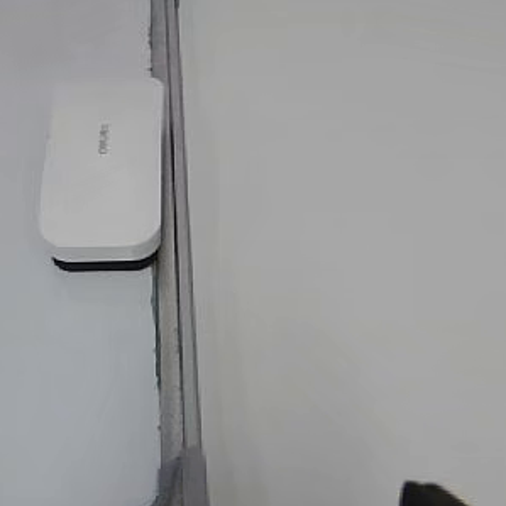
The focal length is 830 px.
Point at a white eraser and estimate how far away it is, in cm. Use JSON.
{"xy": [102, 159], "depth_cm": 42.2}
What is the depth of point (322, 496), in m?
0.320
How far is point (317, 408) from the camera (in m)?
0.346
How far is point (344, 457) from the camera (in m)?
0.331
